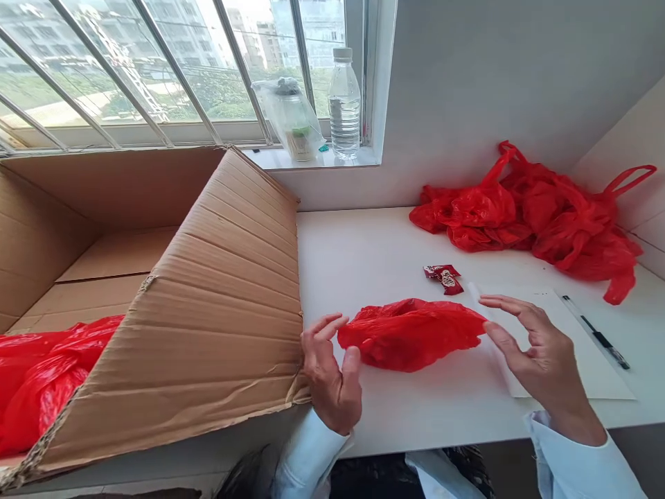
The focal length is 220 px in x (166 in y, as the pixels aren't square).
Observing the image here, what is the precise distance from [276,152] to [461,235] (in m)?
0.56

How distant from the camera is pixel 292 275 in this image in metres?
0.38

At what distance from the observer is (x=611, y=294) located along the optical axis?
13.24 inches

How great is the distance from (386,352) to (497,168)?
1.578 ft

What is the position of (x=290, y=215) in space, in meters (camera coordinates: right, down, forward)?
(-0.094, -0.103, 0.510)

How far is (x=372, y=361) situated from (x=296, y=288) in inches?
7.17

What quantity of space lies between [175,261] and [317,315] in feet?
2.26

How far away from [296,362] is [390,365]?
0.422 ft

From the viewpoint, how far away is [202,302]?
0.22 metres

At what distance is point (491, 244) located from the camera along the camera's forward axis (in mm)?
455

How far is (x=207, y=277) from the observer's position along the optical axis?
0.762 feet

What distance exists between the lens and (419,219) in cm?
52.3

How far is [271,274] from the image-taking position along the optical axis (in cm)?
33.0

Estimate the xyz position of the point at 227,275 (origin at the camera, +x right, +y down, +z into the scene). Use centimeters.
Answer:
(-11.4, 3.8, 25.5)

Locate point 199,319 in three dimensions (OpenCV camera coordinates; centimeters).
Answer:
(-11.5, 8.1, 20.7)

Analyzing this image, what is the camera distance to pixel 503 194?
41.7 cm

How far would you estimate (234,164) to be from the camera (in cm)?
39.8
